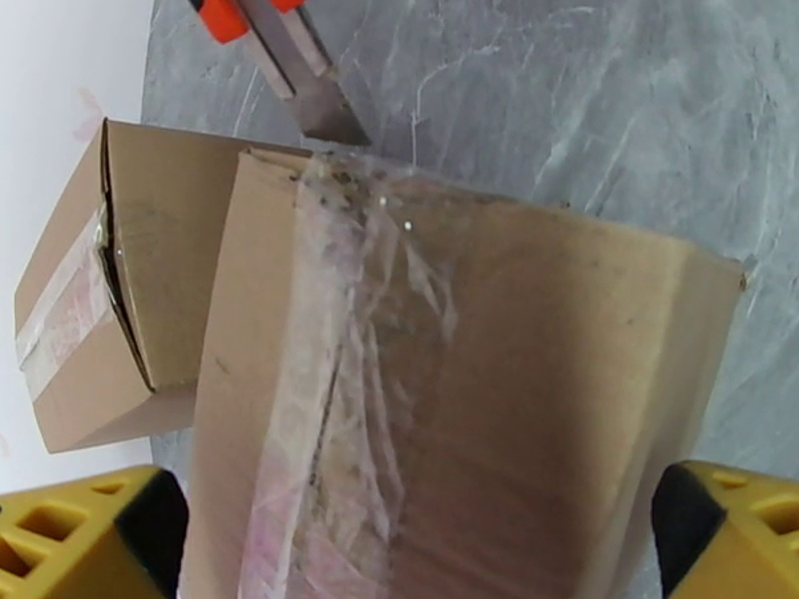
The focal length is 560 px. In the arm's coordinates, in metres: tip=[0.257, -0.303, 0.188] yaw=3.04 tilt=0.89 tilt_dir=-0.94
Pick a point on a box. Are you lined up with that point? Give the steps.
Box: pixel (112, 298)
Where the gripper would land if it went straight down: (677, 375)
Offset right in the picture ≈ -0.170 m
Offset up in the picture ≈ 0.034 m
Picture right, in the arm's axes = (cos(yaw), sin(yaw)) = (cos(3.04), sin(3.04)) = (-0.995, 0.101)
Picture up, in the arm's axes = (-sin(yaw), cos(yaw)) = (-0.101, -0.995)
Move = offset right × picture right + offset up × picture up = -0.170 × (-0.995, 0.101) + 0.034 × (-0.101, -0.995) = (0.166, -0.051) m
Goal = tip + move = (0.257, -0.303) + (0.166, -0.051) = (0.423, -0.354) m
Distance to move = √(0.166² + (-0.051)²) = 0.174 m
Lined up (within 0.02 m)? 0.174 ≥ 0.02, so no
